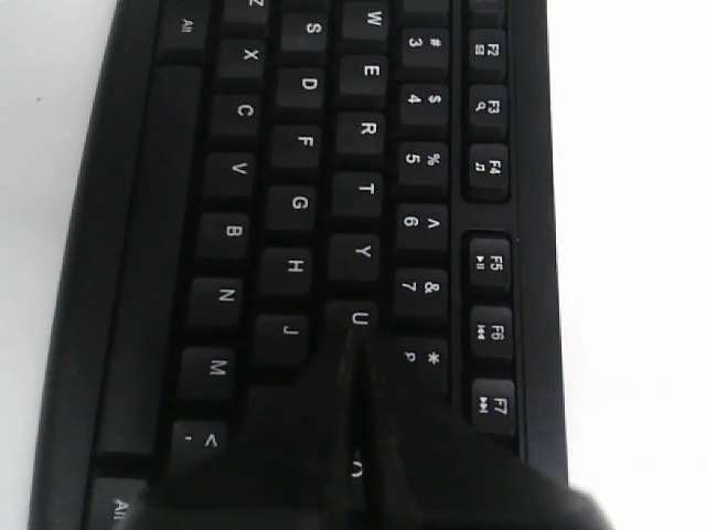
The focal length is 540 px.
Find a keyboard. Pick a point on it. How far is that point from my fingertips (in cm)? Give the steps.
Where the fingertips would meet: pixel (359, 396), depth ≈ 12.0 cm
Keyboard: pixel (307, 168), depth ≈ 16.1 cm
Forward = object depth - fingertip depth = 16.1 - 12.0 = 4.1 cm
Right of the fingertips ≈ -1.5 cm
Down from the fingertips ≈ -5.6 cm
Total distance = √(forward² + right² + down²) = √(4.1² + (-1.5)² + (-5.6)²) = 7.1 cm
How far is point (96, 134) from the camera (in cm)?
17.2
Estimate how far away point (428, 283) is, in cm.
15.1
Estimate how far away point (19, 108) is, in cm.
19.0
